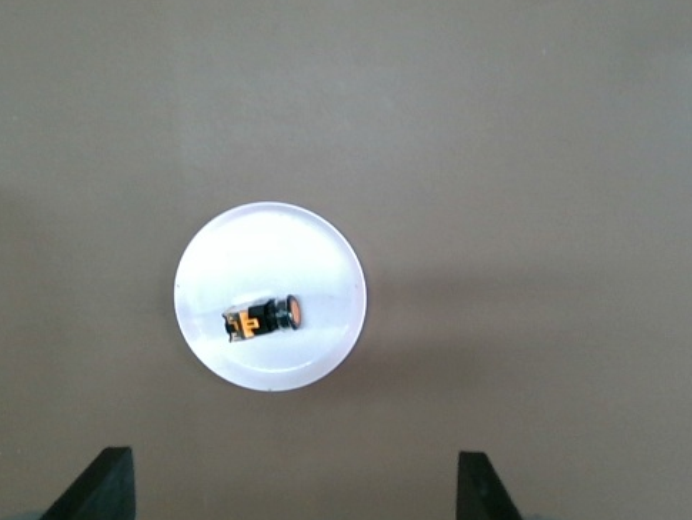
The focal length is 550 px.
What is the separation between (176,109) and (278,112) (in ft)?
0.322

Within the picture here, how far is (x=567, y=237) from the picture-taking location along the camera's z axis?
543 mm

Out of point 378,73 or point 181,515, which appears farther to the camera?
point 181,515

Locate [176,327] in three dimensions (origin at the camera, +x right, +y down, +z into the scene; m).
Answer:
(-0.171, 0.068, 0.552)

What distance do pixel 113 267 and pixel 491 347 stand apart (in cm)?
38.6

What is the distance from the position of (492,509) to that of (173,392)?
1.627ft

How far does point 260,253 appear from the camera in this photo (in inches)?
21.30

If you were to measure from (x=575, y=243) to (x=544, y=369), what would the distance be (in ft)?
0.426

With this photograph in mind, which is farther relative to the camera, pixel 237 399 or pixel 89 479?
pixel 237 399

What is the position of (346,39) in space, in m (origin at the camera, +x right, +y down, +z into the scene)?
(0.000, -0.206, 0.517)

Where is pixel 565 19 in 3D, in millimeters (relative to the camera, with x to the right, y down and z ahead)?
(204, -224, 516)

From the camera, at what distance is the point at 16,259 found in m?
0.541

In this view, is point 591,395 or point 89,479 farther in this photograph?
point 591,395

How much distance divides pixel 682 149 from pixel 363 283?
13.12 inches

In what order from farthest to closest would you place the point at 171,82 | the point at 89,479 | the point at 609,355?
the point at 609,355, the point at 171,82, the point at 89,479

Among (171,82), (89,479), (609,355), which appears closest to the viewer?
(89,479)

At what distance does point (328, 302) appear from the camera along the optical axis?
54.8 cm

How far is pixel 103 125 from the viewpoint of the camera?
52.5cm

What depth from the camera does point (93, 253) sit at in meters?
0.541

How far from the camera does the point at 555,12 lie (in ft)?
1.688

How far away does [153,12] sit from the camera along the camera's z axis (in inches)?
20.15

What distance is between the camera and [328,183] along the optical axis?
53.4 centimetres

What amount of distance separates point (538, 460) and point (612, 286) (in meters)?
0.194
